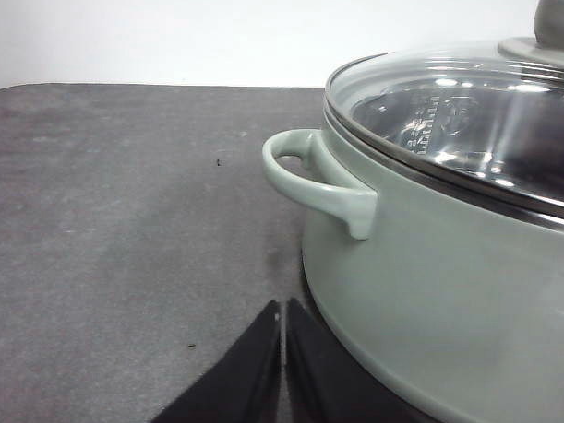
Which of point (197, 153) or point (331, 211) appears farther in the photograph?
point (197, 153)

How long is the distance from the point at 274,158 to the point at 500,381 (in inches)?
5.49

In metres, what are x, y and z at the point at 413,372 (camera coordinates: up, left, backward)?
(-0.075, -0.061, -0.195)

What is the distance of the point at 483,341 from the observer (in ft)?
0.544

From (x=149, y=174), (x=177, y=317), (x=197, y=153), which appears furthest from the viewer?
(x=197, y=153)

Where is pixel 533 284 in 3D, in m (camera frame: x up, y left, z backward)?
(-0.025, -0.088, -0.146)

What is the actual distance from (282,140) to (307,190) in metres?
0.050

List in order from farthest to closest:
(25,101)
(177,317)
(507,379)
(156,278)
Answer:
(25,101) → (156,278) → (177,317) → (507,379)

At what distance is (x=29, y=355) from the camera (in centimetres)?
25.4

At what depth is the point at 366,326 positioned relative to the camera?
20.9 cm

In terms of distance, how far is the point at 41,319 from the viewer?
0.277 meters

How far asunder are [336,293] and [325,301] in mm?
18

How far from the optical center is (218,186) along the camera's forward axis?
43.0cm

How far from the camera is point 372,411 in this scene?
0.072m

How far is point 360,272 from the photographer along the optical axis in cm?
20.0

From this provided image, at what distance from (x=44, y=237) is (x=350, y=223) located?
0.921ft

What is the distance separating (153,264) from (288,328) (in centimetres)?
23.9

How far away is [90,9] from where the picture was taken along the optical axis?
0.636 metres

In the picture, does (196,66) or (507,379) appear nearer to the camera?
(507,379)

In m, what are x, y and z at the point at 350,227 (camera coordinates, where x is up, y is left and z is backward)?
(-0.007, -0.030, -0.184)

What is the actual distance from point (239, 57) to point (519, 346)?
637 mm

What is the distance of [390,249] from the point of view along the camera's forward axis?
0.180 meters

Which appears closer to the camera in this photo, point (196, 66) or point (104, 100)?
point (104, 100)
